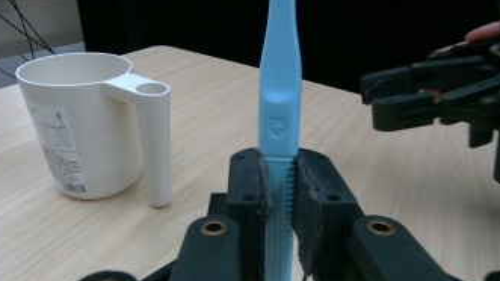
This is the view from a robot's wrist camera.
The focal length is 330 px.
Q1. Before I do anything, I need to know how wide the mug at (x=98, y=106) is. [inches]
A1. 3.7 inches, roughly.

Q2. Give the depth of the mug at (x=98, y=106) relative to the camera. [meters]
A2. Approximately 0.215 meters.

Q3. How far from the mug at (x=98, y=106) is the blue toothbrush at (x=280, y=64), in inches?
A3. The distance is about 6.6 inches.

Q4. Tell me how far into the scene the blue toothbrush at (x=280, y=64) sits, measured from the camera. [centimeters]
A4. Around 8.7 centimeters.

